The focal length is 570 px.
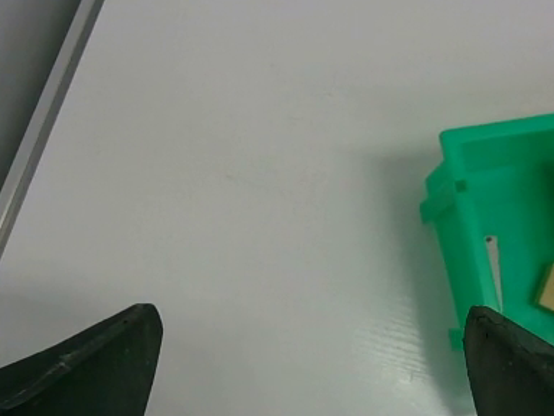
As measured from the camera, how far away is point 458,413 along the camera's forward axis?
354 millimetres

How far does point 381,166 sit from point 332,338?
4.93 inches

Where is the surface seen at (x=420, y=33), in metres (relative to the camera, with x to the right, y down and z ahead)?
(0.108, -0.130, 0.426)

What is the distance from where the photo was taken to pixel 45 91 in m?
0.43

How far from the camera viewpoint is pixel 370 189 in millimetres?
394

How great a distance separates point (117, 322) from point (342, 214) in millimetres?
274

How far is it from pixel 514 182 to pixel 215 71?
0.23m

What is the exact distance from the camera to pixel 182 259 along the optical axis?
0.38 meters

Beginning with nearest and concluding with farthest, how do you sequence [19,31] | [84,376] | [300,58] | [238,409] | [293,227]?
[84,376]
[238,409]
[293,227]
[300,58]
[19,31]

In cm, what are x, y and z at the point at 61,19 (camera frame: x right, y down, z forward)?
(-17.2, -15.0, 48.3)

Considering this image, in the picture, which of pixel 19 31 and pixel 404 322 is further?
pixel 19 31

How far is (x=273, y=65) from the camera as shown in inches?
16.51

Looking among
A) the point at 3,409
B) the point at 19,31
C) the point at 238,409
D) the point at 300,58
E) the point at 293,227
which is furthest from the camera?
the point at 19,31

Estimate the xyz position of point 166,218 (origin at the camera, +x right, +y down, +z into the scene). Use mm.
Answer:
(-74, 8, 390)

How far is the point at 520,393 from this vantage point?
10.0 centimetres

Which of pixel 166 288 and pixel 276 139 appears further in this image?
pixel 276 139

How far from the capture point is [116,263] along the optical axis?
38.2 centimetres

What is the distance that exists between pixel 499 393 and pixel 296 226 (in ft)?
0.91

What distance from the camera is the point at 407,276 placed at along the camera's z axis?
0.38m

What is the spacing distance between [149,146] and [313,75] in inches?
5.01

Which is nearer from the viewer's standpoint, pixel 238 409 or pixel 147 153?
pixel 238 409

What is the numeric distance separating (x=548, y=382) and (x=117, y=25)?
409 millimetres

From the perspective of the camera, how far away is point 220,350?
36.6 centimetres
